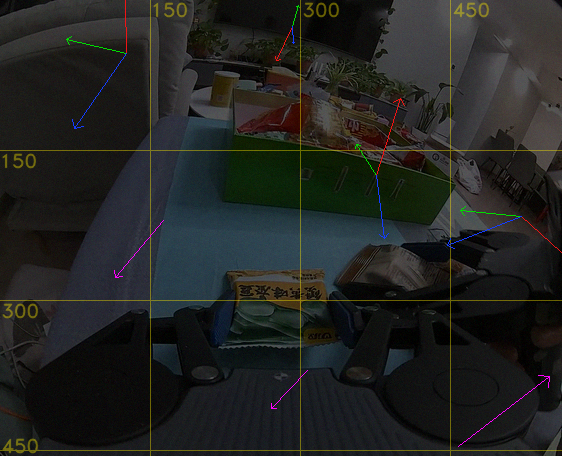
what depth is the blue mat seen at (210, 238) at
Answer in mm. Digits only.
207
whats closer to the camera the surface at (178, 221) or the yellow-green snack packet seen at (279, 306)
yellow-green snack packet seen at (279, 306)
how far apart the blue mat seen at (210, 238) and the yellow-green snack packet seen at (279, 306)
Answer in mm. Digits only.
94
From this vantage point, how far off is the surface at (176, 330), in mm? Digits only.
83
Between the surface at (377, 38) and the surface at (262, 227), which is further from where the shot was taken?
surface at (377, 38)
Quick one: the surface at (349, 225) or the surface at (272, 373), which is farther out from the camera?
surface at (349, 225)
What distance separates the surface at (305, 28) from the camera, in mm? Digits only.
1862
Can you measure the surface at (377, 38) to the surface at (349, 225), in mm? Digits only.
2803
